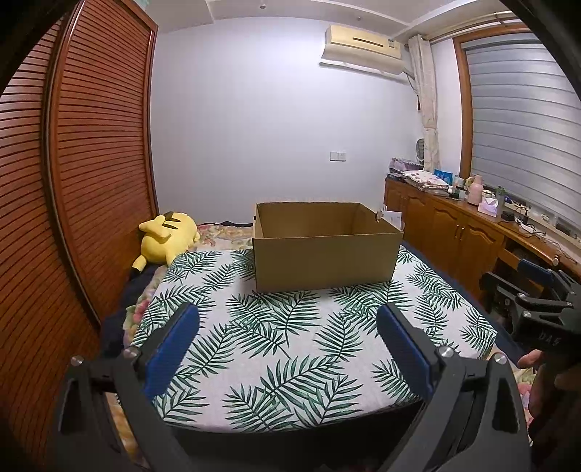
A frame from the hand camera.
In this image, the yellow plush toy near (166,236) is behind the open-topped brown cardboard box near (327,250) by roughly 515 mm.
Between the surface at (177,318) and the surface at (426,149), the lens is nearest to the surface at (177,318).
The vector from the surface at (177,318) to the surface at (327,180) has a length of 2249 mm.
